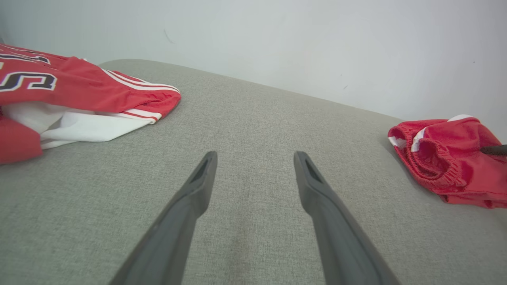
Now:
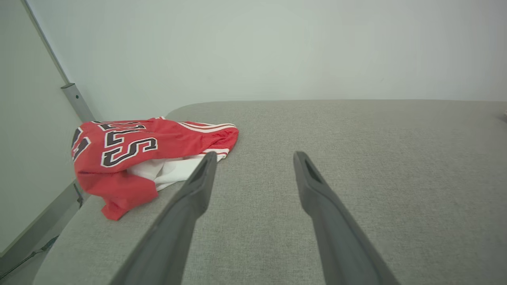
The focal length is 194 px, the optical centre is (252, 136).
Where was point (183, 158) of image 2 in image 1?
[95, 113]
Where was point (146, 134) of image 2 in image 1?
[43, 69]
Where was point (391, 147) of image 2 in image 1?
[342, 148]
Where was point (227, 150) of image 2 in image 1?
[158, 115]
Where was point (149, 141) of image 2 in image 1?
[43, 77]
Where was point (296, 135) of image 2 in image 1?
[249, 116]
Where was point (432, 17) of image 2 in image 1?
[402, 37]
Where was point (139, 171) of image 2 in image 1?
[19, 116]
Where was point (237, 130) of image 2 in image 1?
[179, 95]
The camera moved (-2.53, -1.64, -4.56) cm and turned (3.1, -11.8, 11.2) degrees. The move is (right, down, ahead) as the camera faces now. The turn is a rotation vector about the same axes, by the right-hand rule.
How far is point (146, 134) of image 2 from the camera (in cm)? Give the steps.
In image 1: (43, 69)
Lens distortion: too large to triangulate
Depth: about 26.2 cm
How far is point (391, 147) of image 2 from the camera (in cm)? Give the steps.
In image 1: (342, 148)
Lens distortion: small
Corrected for the turn = (342, 148) rotated by (-3.1, 11.8, -11.2) degrees = (398, 136)
Parallax in y = 136 - 147 = -11 px
Pixels from centre = 136 - 136 = 0 px
Depth = (focal length * move down - pixels from centre * move ahead) / parallax = (194 * (-1.64) - 0 * (-4.56)) / (-11) = (-318.16 - 0) / (-11) = -318.16 / (-11) = 28.9 cm
